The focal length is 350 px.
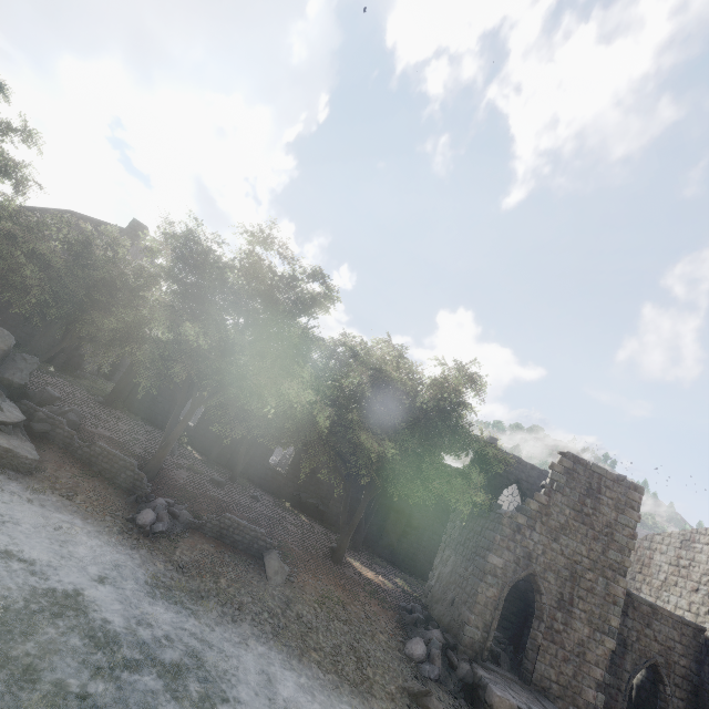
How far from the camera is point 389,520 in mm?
28188

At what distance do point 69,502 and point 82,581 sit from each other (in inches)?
128

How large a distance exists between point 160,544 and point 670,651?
22.3 m

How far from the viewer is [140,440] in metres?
19.6

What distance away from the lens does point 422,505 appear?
2912 cm

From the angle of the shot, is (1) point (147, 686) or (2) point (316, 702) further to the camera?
(2) point (316, 702)

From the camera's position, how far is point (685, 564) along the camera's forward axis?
18.7m

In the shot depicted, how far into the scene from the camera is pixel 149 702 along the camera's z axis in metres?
7.23

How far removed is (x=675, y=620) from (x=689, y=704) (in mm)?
3087

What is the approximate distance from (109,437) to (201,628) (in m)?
10.7

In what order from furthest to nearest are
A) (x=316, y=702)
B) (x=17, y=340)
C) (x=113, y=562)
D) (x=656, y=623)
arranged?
(x=17, y=340) → (x=656, y=623) → (x=113, y=562) → (x=316, y=702)

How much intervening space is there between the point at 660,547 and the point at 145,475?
27.2m

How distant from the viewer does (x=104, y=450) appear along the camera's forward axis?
13.8 metres

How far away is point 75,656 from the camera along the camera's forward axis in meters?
7.34

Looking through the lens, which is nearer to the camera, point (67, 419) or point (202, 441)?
point (67, 419)

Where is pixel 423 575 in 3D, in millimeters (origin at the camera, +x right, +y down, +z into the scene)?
(5405, 17252, 27672)

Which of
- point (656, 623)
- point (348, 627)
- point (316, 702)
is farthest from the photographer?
point (656, 623)

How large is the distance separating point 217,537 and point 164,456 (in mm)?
4339

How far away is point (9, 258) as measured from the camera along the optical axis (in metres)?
15.1

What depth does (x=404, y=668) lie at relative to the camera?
41.4ft

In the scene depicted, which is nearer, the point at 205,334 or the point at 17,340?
the point at 205,334

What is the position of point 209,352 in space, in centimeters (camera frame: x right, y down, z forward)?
(-645, -7, 1582)

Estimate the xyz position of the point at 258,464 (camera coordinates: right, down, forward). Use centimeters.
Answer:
(-771, 887, 2852)
